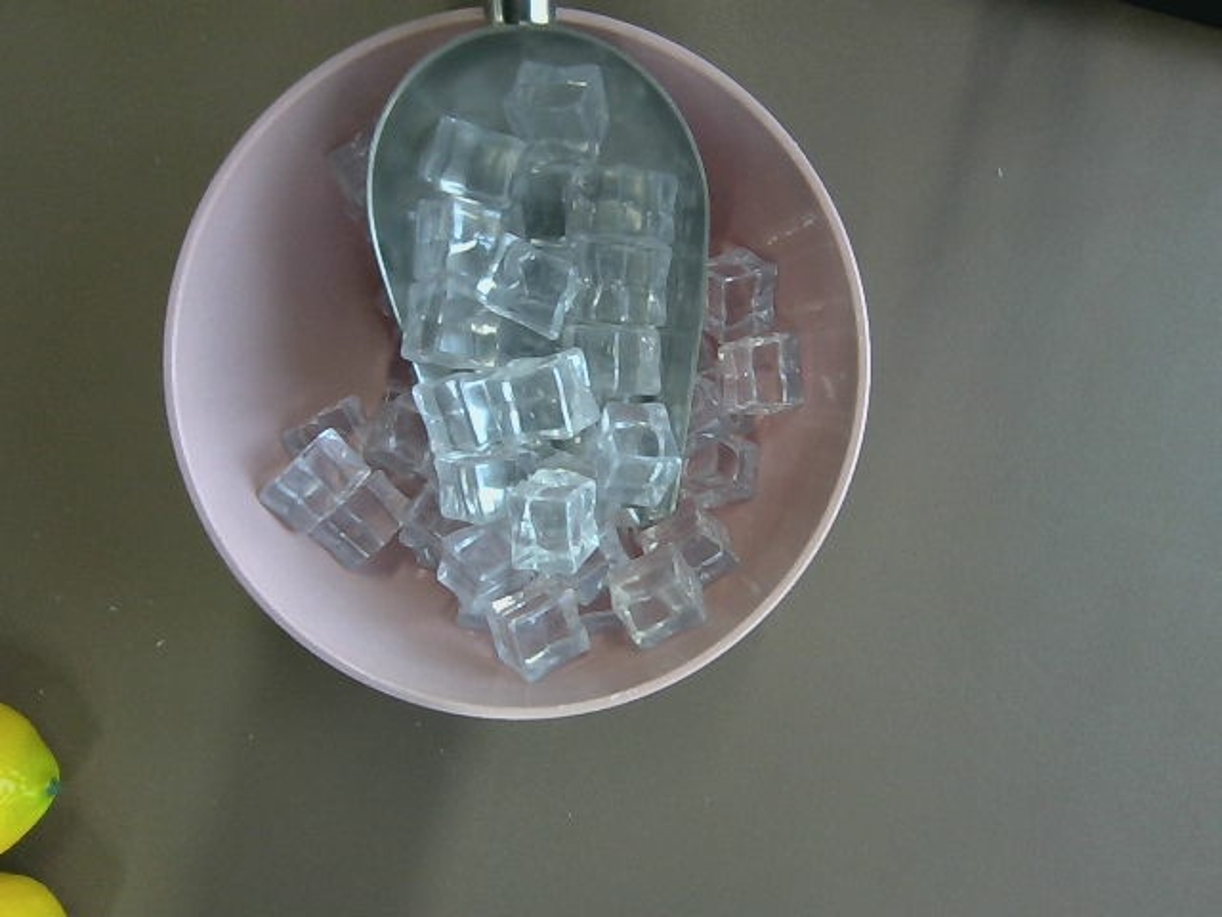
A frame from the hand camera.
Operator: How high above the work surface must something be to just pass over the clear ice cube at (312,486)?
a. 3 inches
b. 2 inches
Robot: a
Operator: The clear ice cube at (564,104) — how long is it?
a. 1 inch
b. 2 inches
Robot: a
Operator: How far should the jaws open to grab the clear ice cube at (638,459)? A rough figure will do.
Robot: 1 inch.
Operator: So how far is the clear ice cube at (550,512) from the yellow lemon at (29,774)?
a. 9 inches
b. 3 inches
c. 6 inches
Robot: a
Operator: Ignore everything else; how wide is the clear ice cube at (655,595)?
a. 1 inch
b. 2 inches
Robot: a
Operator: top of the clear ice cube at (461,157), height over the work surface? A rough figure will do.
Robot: 4 inches.
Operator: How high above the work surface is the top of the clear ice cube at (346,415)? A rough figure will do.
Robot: 2 inches.
